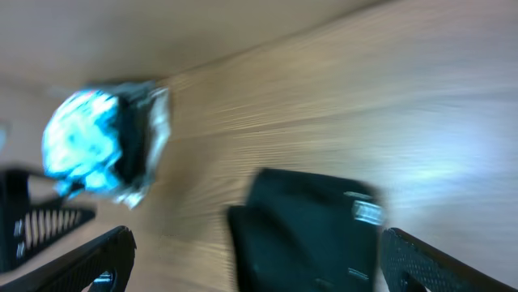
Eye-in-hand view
How far do the fingertips need to slide left or right to match up with the black garment at (301, 238)?
1: right by 61 mm
2: left by 61 mm
1

